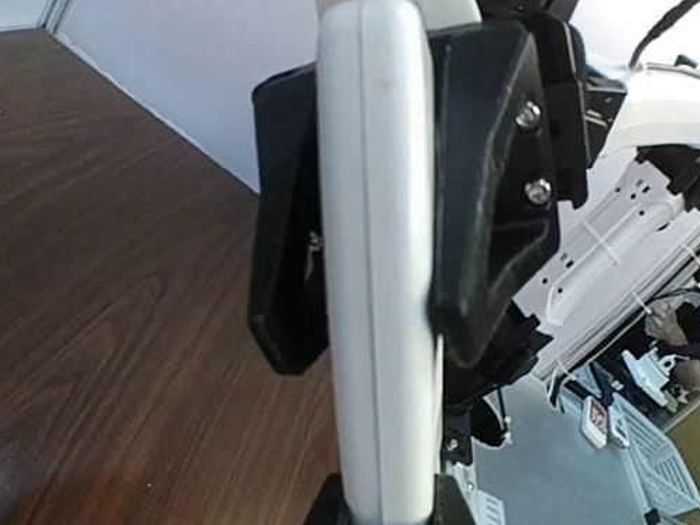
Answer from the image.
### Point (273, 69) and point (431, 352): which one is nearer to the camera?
Point (431, 352).

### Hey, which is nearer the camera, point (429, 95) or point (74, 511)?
Point (429, 95).

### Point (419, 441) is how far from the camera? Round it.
About 7 cm.

